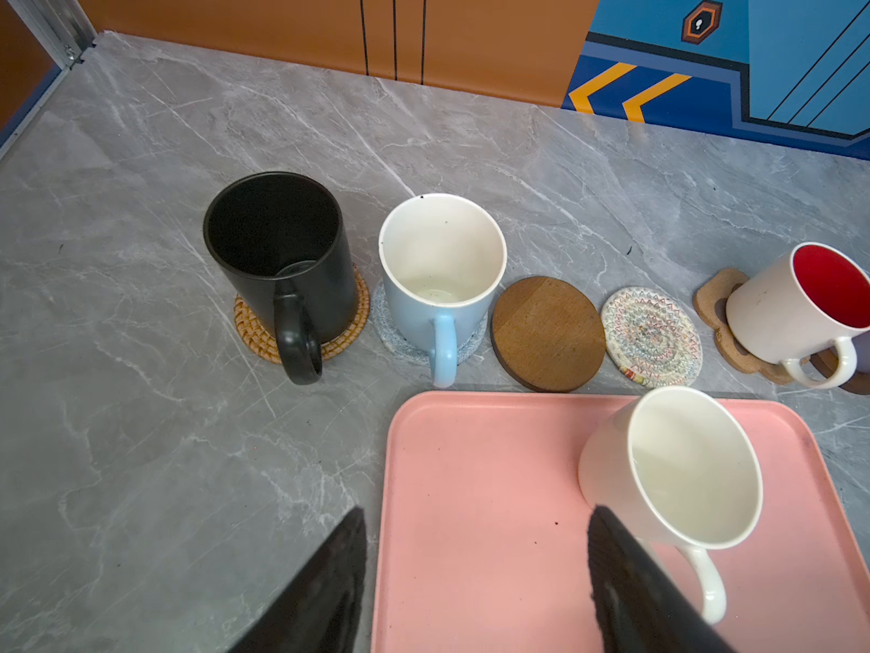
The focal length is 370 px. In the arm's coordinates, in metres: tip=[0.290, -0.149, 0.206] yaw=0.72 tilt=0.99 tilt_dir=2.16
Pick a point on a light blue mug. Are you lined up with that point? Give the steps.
Light blue mug: at (443, 246)
Where the gripper would land, going straight down: (423, 536)
Offset right in the image: about -0.001 m
Offset up in the image: about 0.187 m
Image right, in the arm's axes = (cos(yaw), sin(yaw)) = (cos(0.72), sin(0.72)) = (0.752, 0.659)
Image up, in the arm's axes = (-sin(yaw), cos(yaw)) = (-0.659, 0.752)
Move = offset right * image right + offset up * image up = -0.001 * (0.752, 0.659) + 0.187 * (-0.659, 0.752) = (-0.124, 0.140) m
Goal = tip + move = (0.290, -0.149) + (-0.124, 0.140) = (0.166, -0.009) m
Length of the move = sqrt((-0.124)^2 + 0.140^2) = 0.187 m
Lined up (within 0.02 m)? 0.187 >= 0.02, so no
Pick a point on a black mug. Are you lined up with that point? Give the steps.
Black mug: at (273, 223)
Where the gripper would land, going straight down: (423, 536)
Offset right in the image: about -0.128 m
Offset up in the image: about 0.192 m
Image right, in the arm's axes = (cos(yaw), sin(yaw)) = (cos(0.72), sin(0.72)) = (0.752, 0.659)
Image up, in the arm's axes = (-sin(yaw), cos(yaw)) = (-0.659, 0.752)
Move = offset right * image right + offset up * image up = -0.128 * (0.752, 0.659) + 0.192 * (-0.659, 0.752) = (-0.223, 0.060) m
Goal = tip + move = (0.290, -0.149) + (-0.223, 0.060) = (0.067, -0.089) m
Length of the move = sqrt((-0.223)^2 + 0.060^2) = 0.231 m
Lined up (within 0.02 m)? 0.231 >= 0.02, so no
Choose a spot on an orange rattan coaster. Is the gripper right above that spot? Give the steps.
Orange rattan coaster: at (255, 336)
Where the gripper would land, going straight down: (423, 536)
Offset right in the image: about -0.143 m
Offset up in the image: about 0.134 m
Image right, in the arm's axes = (cos(yaw), sin(yaw)) = (cos(0.72), sin(0.72)) = (0.752, 0.659)
Image up, in the arm's axes = (-sin(yaw), cos(yaw)) = (-0.659, 0.752)
Move = offset right * image right + offset up * image up = -0.143 * (0.752, 0.659) + 0.134 * (-0.659, 0.752) = (-0.196, 0.007) m
Goal = tip + move = (0.290, -0.149) + (-0.196, 0.007) = (0.094, -0.142) m
Length of the move = sqrt((-0.196)^2 + 0.007^2) = 0.196 m
Lined up (within 0.02 m)? 0.196 >= 0.02, so no
